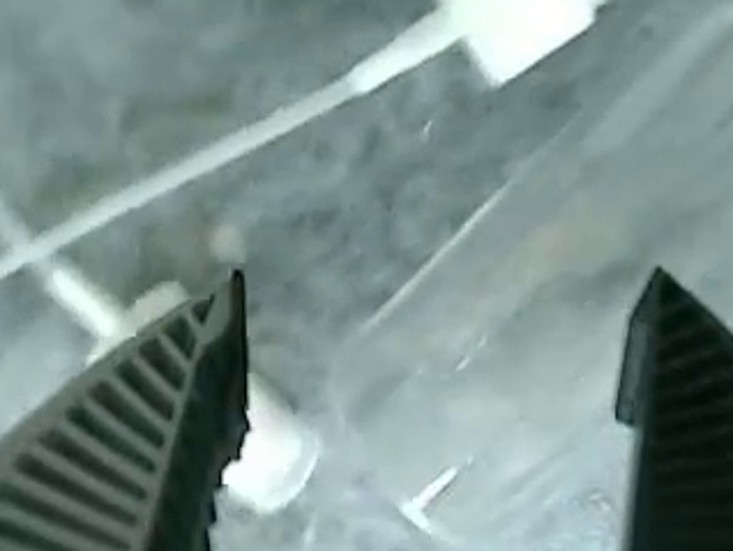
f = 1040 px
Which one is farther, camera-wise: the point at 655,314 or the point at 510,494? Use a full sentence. Of the point at 655,314 and the point at 510,494, the one with the larger depth is the point at 510,494.
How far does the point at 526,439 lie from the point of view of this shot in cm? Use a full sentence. The point at 526,439 is at a depth of 20.6 centimetres.
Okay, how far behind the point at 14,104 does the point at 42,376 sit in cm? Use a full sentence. The distance from the camera to the point at 42,376 exceeds that to the point at 14,104 by 3.0 centimetres.
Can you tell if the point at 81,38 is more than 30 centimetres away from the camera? no
